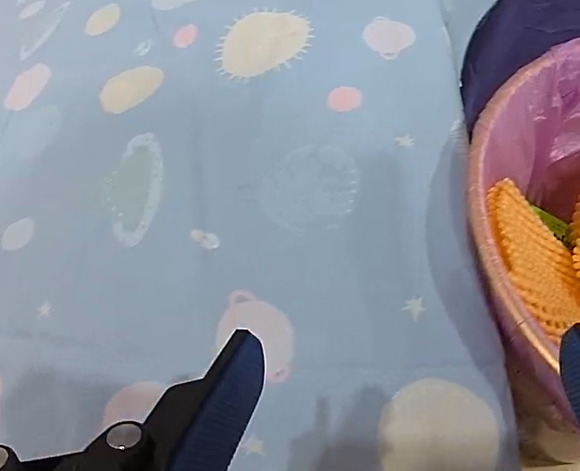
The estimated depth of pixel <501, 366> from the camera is 19.3 centimeters.
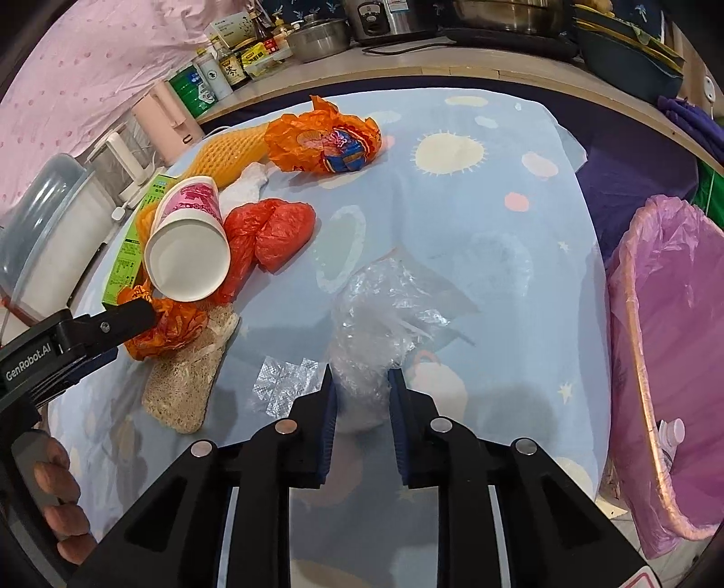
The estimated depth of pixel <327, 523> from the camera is 10.2 centimeters.
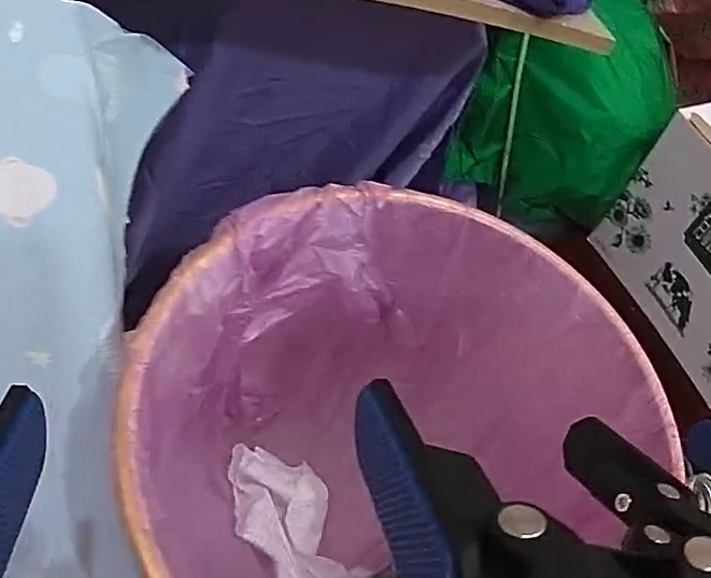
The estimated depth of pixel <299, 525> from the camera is 39.0 centimeters.
